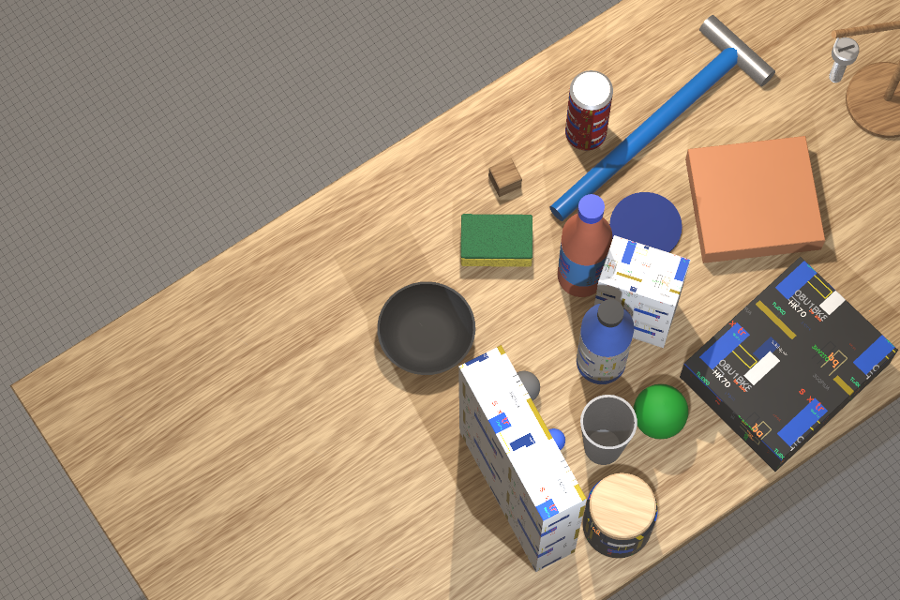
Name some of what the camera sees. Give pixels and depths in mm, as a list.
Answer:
- bottle [605, 342]: 2450 mm
- box [519, 458]: 2276 mm

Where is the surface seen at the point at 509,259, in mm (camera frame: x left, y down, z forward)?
(-74, -50, 2610)

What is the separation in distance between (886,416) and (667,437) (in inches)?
41.79

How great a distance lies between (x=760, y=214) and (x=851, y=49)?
258 mm

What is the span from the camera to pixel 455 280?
2630 mm

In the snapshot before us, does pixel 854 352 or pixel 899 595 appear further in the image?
pixel 899 595

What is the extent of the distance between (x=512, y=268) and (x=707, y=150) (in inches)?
11.29

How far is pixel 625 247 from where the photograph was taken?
247.2 centimetres

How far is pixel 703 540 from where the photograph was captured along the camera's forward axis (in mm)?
3416

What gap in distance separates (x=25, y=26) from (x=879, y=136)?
1689 mm

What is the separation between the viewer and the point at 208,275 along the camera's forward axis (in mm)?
2635

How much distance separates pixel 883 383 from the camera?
2582 millimetres

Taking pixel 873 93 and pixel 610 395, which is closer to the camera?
pixel 610 395

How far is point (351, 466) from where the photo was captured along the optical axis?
100.53 inches

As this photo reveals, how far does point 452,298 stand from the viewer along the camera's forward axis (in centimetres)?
260.4

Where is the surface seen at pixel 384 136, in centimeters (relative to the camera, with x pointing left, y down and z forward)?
(11.3, -28.4, 365.4)

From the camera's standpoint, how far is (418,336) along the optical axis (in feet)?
8.54
